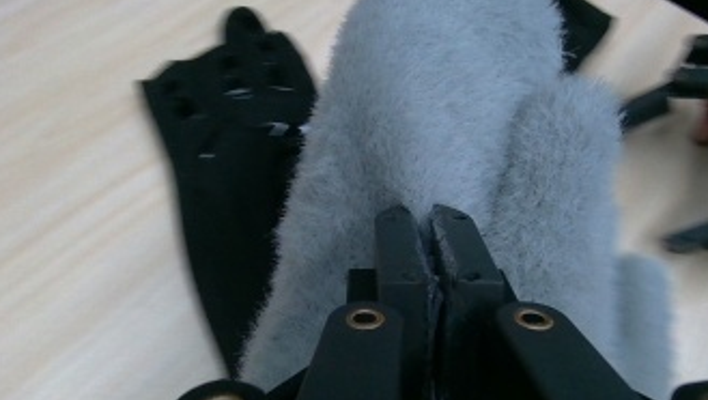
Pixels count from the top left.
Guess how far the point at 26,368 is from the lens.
~202 mm.
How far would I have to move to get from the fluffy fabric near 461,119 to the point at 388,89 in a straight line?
~22 mm.
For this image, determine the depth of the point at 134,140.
~264 mm.
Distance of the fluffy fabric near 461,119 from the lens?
~126 mm.
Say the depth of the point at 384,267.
~84 mm.
